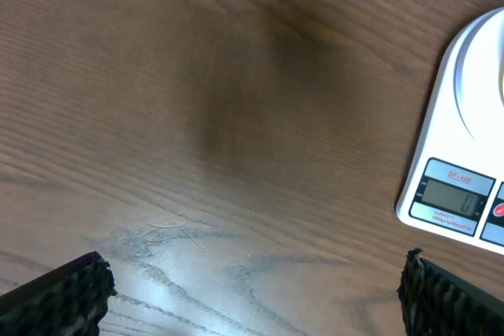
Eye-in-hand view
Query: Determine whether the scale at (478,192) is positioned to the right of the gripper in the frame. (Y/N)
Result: Y.
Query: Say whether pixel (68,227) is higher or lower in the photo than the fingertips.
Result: Higher.
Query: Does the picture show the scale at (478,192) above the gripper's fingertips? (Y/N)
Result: Y.
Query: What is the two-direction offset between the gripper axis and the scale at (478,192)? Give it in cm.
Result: Right 19.4 centimeters and down 6.3 centimeters.
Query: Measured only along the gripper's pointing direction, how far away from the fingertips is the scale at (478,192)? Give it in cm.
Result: 15.8 centimeters.
